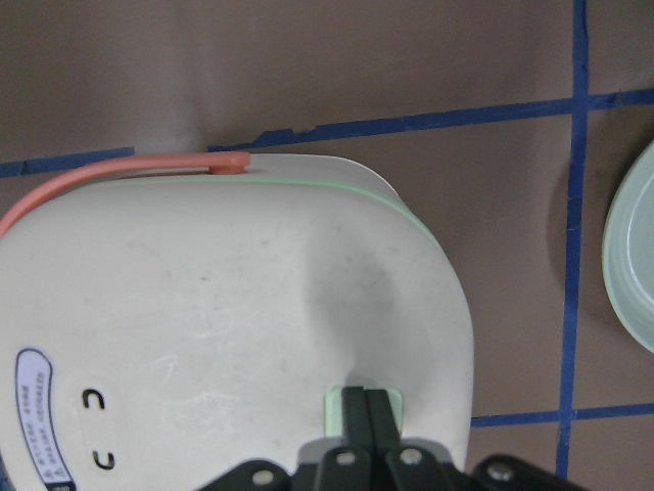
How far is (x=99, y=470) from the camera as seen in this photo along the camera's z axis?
0.172 meters

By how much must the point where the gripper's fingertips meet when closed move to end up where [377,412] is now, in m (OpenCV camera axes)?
(0.002, -0.010, -0.020)

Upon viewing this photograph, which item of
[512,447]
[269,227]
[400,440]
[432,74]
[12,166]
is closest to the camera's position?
[400,440]

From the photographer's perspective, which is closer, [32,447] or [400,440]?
[400,440]

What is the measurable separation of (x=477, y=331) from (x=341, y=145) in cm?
17.1

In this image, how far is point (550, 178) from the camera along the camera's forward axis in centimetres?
32.0

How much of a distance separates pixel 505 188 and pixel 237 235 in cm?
22.8

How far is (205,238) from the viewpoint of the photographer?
0.154 meters

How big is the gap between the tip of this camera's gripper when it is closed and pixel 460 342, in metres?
0.043

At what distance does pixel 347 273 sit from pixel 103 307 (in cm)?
8.2

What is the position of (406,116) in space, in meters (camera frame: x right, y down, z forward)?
(0.048, -0.083, 0.311)

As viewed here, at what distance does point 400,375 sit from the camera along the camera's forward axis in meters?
0.163

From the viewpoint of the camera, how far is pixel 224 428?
166 millimetres

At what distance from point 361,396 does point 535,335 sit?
249 mm

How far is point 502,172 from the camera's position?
1.049ft

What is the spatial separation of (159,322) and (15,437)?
0.076 metres

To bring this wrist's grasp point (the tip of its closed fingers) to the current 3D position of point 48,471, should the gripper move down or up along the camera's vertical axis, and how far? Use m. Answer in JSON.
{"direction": "down", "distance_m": 0.025}

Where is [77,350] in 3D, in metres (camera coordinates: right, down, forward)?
(-0.087, 0.037, 0.160)

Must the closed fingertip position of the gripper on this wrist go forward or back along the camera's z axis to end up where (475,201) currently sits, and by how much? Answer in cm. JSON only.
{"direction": "forward", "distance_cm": 16.6}

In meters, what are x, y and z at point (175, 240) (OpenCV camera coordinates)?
(-0.052, 0.000, 0.154)

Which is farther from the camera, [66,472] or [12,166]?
[12,166]

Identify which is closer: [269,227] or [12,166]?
[269,227]

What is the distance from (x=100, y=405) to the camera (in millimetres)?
165

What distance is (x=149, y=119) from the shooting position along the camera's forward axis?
1.041 feet

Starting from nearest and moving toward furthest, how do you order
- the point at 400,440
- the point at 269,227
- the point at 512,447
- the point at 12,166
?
the point at 400,440 < the point at 269,227 < the point at 12,166 < the point at 512,447

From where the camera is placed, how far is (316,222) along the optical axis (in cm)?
15.4

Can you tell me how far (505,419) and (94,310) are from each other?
1.081 ft
